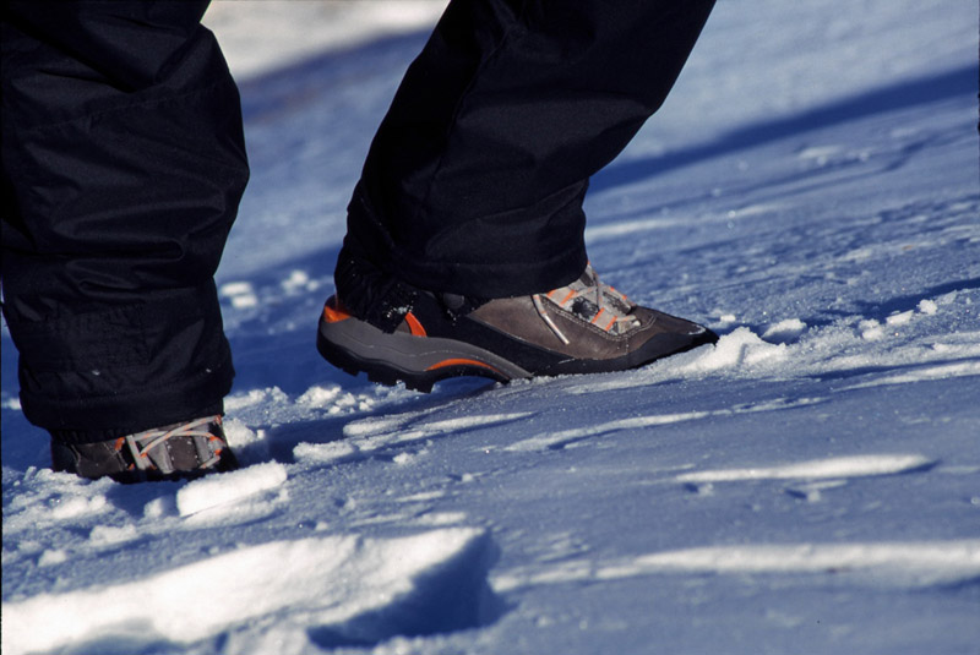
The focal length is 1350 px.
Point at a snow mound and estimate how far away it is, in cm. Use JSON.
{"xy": [228, 487], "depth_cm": 83.1}
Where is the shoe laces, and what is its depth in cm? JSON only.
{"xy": [589, 305], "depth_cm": 101.5}
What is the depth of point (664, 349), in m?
1.000
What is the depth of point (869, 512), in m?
0.717
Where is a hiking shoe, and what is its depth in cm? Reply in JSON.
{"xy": [505, 336], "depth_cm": 100.7}
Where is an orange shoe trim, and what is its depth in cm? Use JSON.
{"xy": [461, 364], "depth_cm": 102.3}
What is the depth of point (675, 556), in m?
0.708
